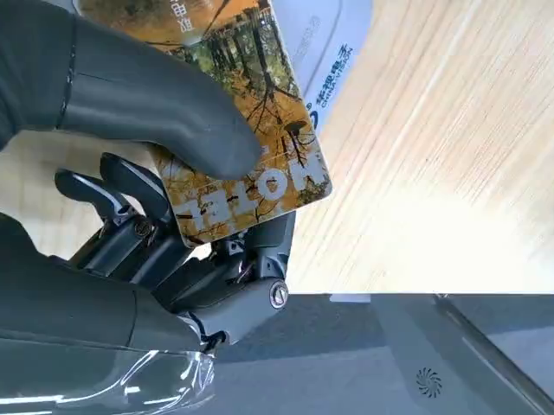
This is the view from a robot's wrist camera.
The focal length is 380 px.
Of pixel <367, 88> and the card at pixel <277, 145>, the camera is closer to the card at pixel <277, 145>.
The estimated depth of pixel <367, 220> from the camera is 24 centimetres.
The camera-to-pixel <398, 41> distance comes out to 17 centimetres.
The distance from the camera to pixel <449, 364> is 125 centimetres.
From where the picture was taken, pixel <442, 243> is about 31 centimetres away.
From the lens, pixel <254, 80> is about 11 centimetres away.
